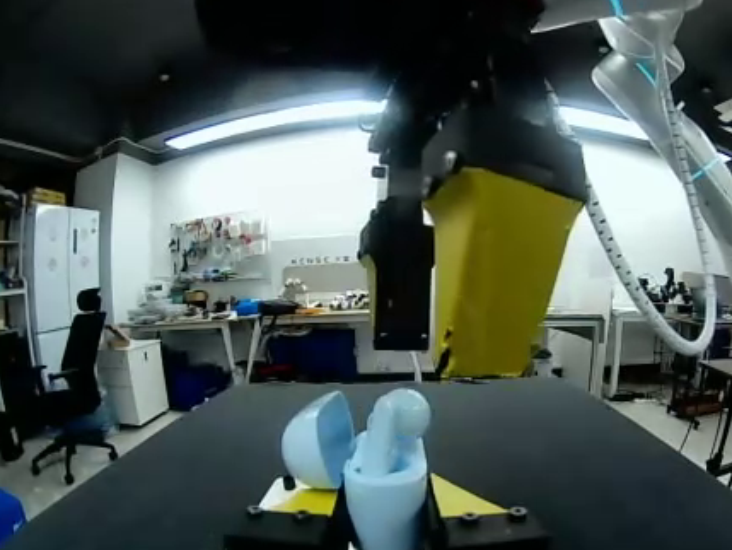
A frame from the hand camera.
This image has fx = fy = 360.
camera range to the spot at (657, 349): 2.76 m
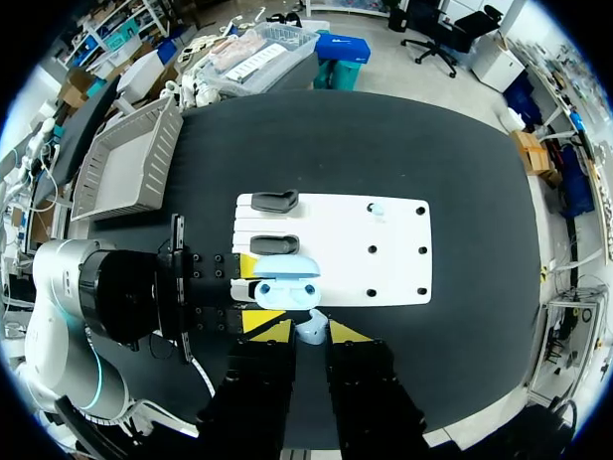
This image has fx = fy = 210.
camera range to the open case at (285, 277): 0.15 m
